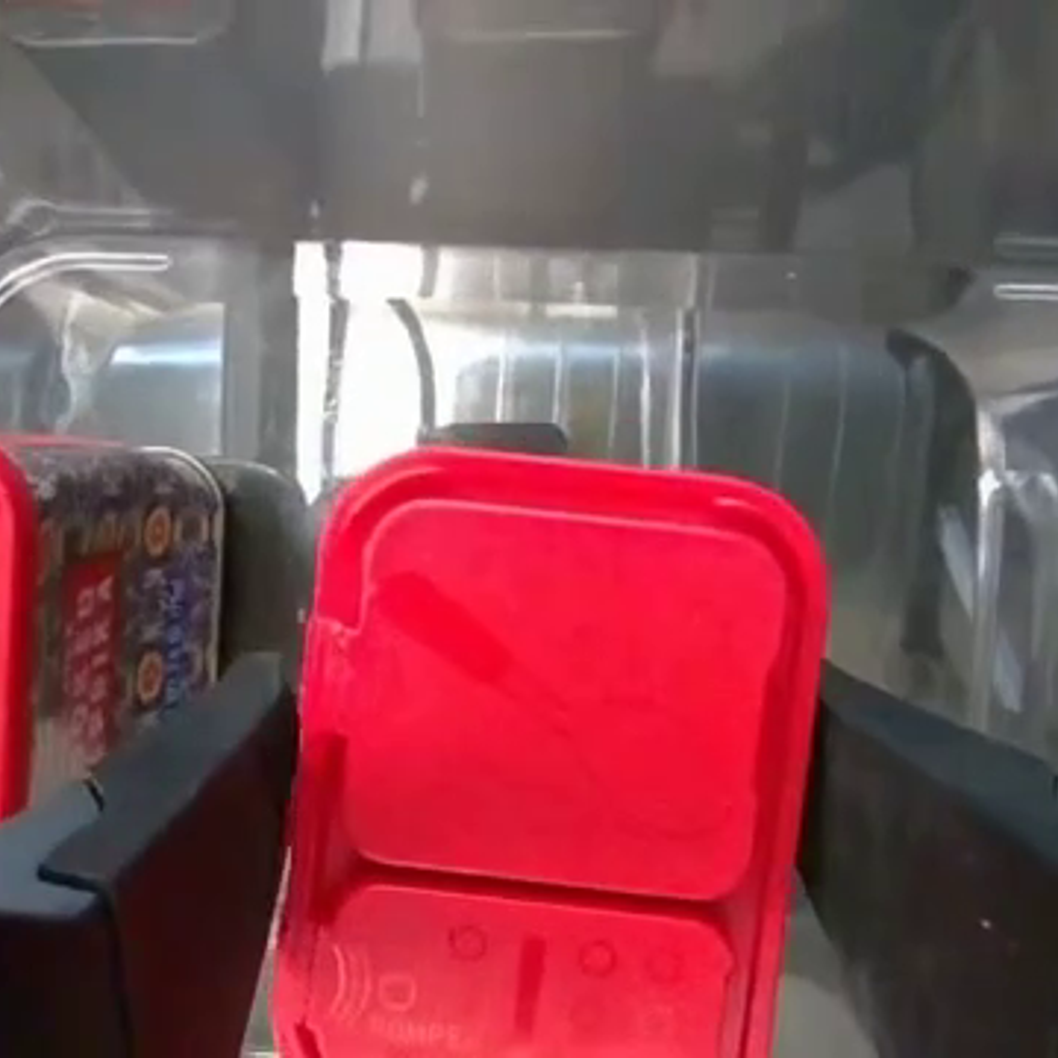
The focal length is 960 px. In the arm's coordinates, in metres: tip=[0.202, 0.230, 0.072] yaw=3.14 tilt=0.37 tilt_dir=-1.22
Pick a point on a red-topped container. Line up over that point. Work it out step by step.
Red-topped container: at (556, 747)
Where the gripper would land: (528, 704)
Gap right in the picture ≈ 0.004 m
Gap up in the picture ≈ 0.000 m
Picture right, in the arm's axes = (cos(yaw), sin(yaw)) = (cos(3.14), sin(3.14)) = (-1.000, 0.002)
Picture up, in the arm's axes = (-sin(yaw), cos(yaw)) = (-0.002, -1.000)
Move = gap right * picture right + gap up * picture up = 0.004 * (-1.000, 0.002) + 0.000 * (-0.002, -1.000) = (-0.004, 0.000) m
New position = tip + move = (0.202, 0.230) + (-0.004, 0.000) = (0.198, 0.230) m
Length of the move = sqrt((-0.004)^2 + 0.000^2) = 0.004 m
Lined up before the move (within 0.02 m)? 0.004 < 0.02, so yes
